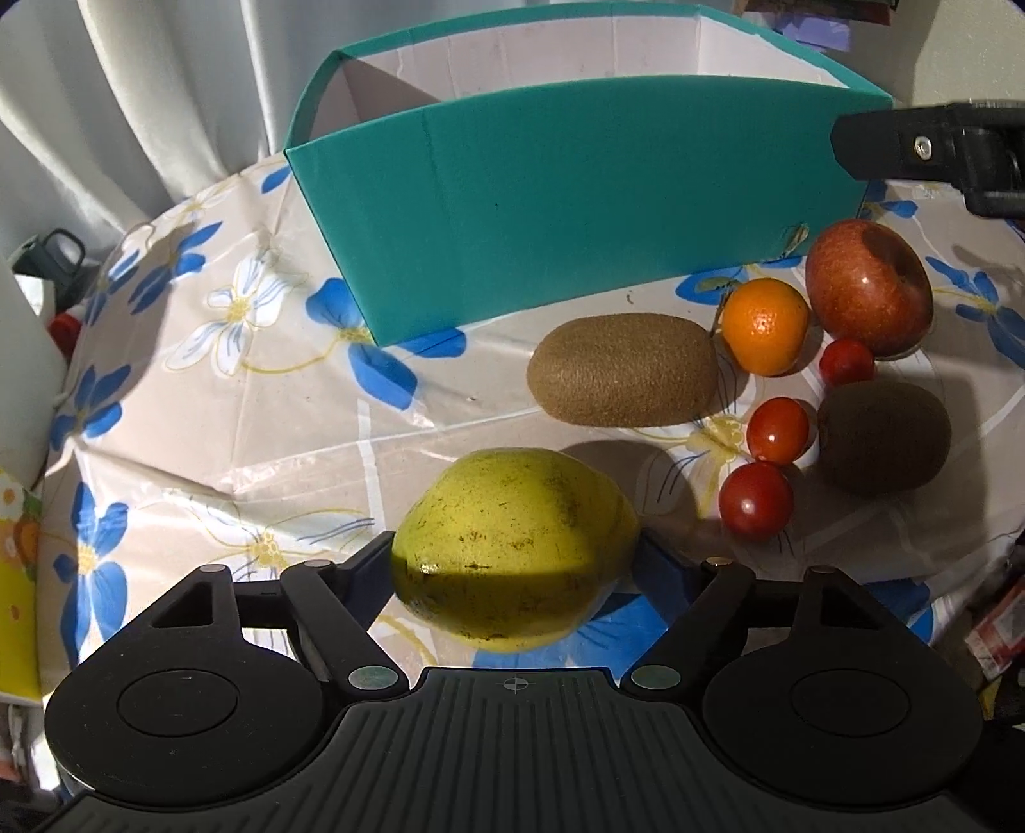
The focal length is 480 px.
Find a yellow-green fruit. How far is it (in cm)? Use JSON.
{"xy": [517, 544], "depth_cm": 10.9}
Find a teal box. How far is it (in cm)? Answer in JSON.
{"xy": [482, 166], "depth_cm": 15.7}
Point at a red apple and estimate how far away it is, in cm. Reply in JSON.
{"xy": [870, 290], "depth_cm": 15.8}
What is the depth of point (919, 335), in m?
0.16
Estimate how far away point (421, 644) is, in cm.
15.2
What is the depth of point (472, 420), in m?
0.20
